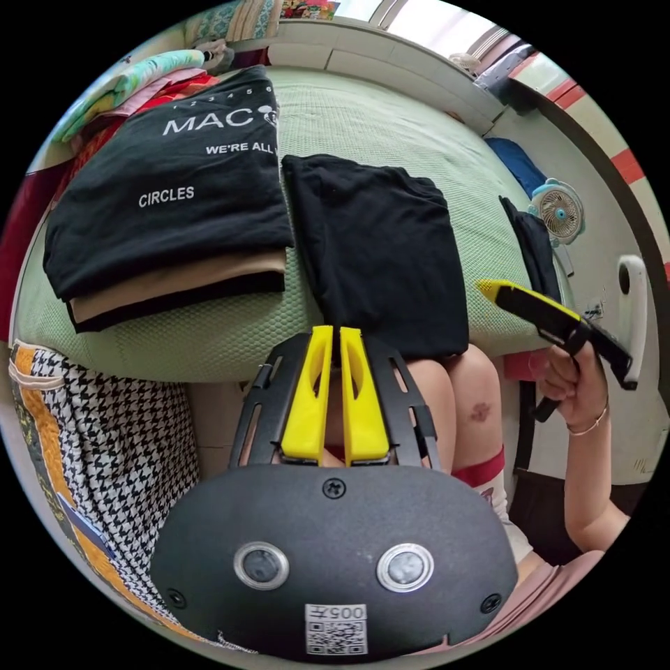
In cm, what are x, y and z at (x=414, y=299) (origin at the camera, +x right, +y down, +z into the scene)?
(10.1, -5.2, 24.0)

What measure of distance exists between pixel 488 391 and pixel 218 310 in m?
0.380

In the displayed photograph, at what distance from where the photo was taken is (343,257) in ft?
0.729

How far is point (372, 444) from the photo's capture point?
0.064 metres

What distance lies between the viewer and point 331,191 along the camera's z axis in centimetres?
21.8

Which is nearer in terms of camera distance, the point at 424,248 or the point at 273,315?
the point at 273,315

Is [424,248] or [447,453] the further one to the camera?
[424,248]

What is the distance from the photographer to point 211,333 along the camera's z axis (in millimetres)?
191

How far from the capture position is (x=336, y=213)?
0.732 feet

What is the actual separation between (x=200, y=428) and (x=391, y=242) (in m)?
0.743

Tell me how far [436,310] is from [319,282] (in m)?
0.165

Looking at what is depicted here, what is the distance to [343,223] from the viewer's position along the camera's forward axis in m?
0.224

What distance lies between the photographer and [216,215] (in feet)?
0.456

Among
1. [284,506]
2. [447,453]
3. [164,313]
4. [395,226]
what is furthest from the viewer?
[395,226]

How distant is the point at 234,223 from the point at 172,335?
0.141m

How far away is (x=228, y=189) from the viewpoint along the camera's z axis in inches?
5.40

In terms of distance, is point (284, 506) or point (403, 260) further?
point (403, 260)

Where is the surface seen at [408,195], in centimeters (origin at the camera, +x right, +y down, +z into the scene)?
(11.5, -23.0, 24.9)

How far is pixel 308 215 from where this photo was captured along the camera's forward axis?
20.6 centimetres

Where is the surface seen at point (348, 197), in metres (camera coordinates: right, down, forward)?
(0.016, -0.194, 0.225)

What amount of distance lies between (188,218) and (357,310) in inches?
7.81

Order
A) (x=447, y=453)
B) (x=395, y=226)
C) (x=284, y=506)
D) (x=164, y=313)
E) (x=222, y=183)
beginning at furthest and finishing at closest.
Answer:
(x=395, y=226), (x=447, y=453), (x=164, y=313), (x=222, y=183), (x=284, y=506)

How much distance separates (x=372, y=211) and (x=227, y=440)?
2.392 feet
